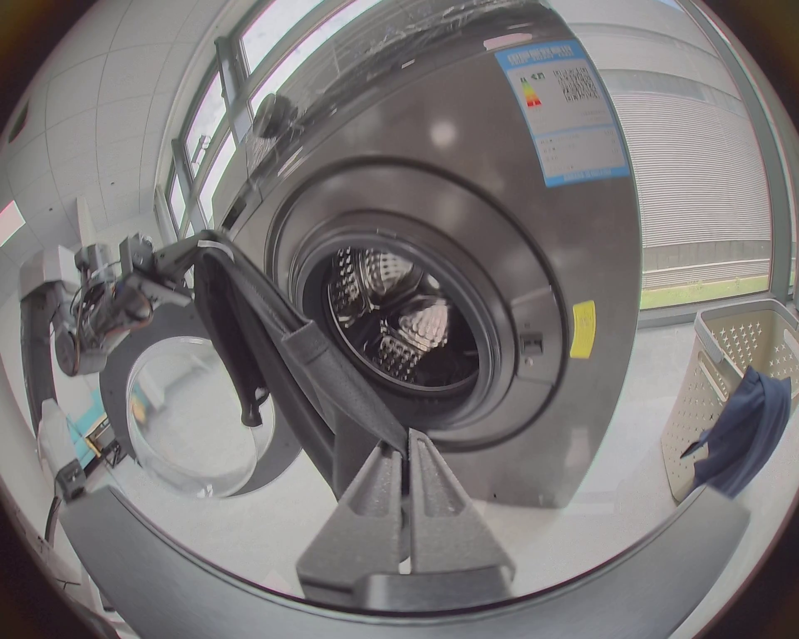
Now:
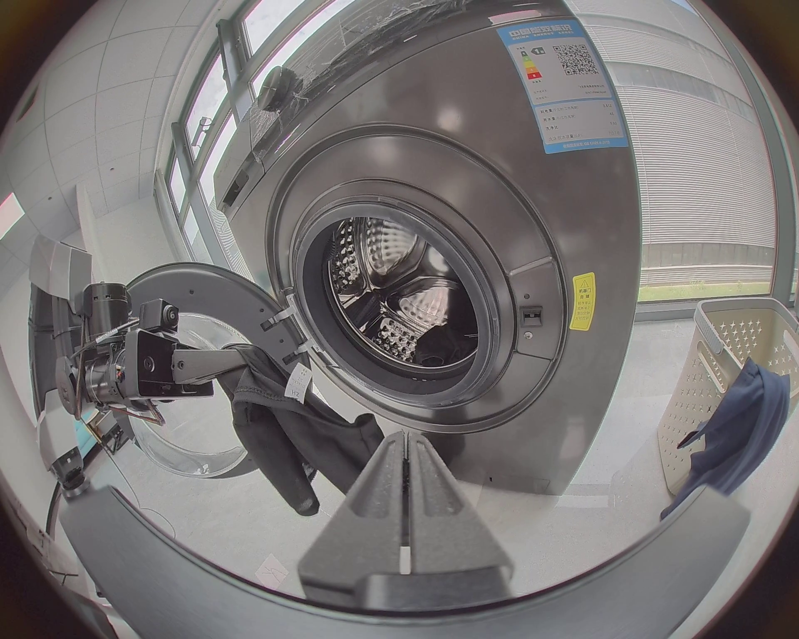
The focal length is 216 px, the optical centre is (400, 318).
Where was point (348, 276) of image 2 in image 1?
[348, 297]
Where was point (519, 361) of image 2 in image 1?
[520, 386]
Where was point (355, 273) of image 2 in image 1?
[354, 293]
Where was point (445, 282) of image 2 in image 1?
[445, 301]
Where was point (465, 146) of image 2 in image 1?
[464, 178]
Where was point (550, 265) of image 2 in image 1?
[549, 295]
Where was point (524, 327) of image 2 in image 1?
[525, 354]
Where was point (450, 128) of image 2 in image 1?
[448, 160]
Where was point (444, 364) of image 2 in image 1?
[446, 384]
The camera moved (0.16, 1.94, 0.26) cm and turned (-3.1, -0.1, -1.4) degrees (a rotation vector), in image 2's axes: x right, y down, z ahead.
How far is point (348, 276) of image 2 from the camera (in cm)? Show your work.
Same point in image 1: (348, 297)
Lens distortion: small
Corrected for the turn = (348, 297) rotated by (3.1, 0.1, 1.4) degrees = (349, 284)
Shift in y = 284 − 276 = 8 px, too small to triangulate
Depth ≈ 59.8 cm
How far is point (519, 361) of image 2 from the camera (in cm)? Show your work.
Same point in image 1: (520, 386)
Lens distortion: too large to triangulate
Depth ≈ 22.0 cm
